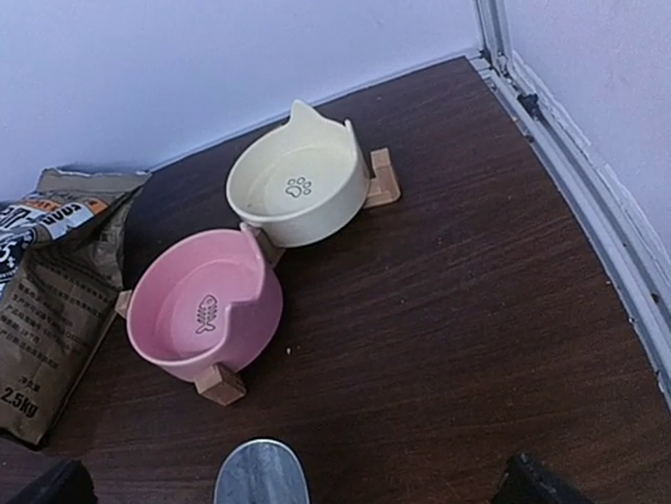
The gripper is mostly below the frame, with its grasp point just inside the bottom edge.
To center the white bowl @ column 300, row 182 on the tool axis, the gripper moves 0.9 cm right and 4.5 cm down.
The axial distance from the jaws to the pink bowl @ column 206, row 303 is 27.6 cm.
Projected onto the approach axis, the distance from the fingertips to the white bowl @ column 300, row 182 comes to 36.5 cm.
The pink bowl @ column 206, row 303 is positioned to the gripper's left.
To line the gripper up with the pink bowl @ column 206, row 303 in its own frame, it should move 7.1 cm left and 12.2 cm down.
